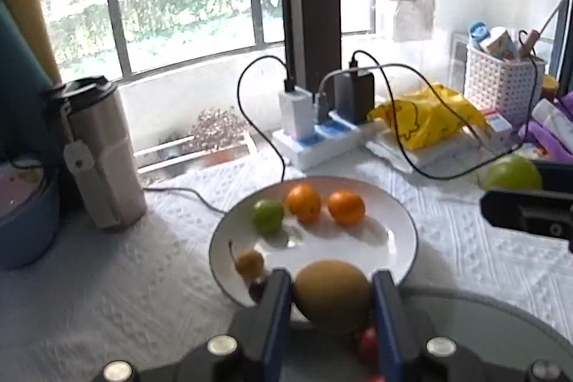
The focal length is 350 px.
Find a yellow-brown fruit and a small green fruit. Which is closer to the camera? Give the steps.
Yellow-brown fruit: pixel (331, 294), depth ~ 11.0 cm
Small green fruit: pixel (268, 215), depth ~ 32.5 cm
Comparison: 11.0 < 32.5
Answer: yellow-brown fruit
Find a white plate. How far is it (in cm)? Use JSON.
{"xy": [400, 235], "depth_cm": 30.6}
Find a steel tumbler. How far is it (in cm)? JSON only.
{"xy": [99, 155], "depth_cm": 29.1}
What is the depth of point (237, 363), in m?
0.076
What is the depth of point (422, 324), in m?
0.091
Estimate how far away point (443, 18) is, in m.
1.987
